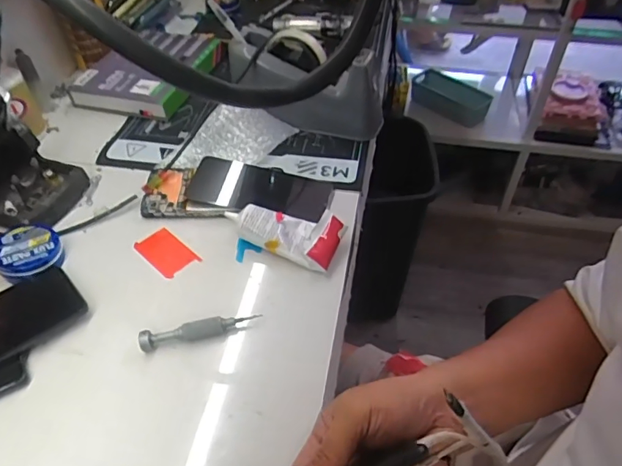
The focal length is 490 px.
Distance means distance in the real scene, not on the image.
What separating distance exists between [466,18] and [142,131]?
1142mm

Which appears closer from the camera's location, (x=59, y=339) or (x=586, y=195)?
(x=59, y=339)

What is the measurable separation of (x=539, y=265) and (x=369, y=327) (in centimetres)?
57.0

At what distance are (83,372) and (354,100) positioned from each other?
437 millimetres

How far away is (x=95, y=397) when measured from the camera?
0.416m

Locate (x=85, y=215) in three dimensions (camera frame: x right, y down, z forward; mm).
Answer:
(-255, -20, 559)

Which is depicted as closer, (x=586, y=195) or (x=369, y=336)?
(x=369, y=336)

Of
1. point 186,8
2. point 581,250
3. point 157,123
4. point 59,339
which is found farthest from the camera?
point 581,250

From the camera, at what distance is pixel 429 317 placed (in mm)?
1352

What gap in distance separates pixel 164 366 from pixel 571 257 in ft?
4.482

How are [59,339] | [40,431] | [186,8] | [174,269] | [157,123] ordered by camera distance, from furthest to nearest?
[186,8], [157,123], [174,269], [59,339], [40,431]

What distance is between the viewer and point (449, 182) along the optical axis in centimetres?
156.7

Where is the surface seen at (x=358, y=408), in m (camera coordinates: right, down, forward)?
(0.032, 0.120, 0.337)

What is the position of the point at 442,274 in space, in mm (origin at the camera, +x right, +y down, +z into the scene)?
(392, 125, 1462)

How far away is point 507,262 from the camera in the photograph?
1491mm

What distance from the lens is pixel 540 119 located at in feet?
4.641

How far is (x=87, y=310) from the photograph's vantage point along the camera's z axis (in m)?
0.466

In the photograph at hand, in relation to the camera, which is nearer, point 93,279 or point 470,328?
point 93,279

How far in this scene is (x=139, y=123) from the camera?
2.261 ft

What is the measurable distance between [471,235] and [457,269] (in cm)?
15.6

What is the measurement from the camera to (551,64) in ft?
3.912

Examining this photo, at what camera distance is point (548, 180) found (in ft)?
5.071

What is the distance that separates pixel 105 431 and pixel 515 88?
136.6 centimetres
